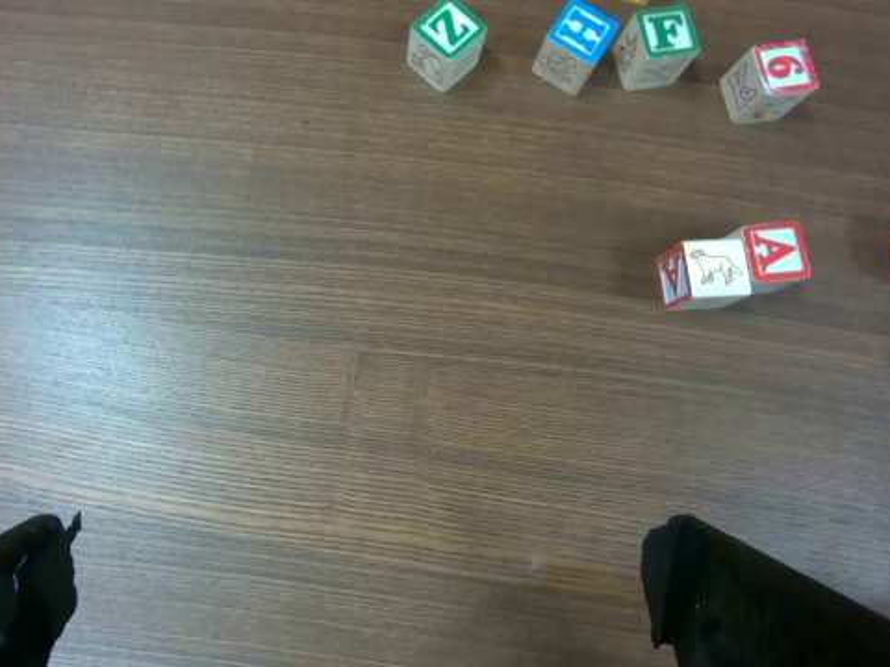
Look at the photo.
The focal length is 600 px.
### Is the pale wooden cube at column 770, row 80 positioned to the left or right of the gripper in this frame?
right

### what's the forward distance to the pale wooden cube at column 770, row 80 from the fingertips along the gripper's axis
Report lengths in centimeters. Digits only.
27

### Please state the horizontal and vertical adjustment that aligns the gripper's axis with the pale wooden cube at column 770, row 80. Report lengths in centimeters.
21 right / 5 up

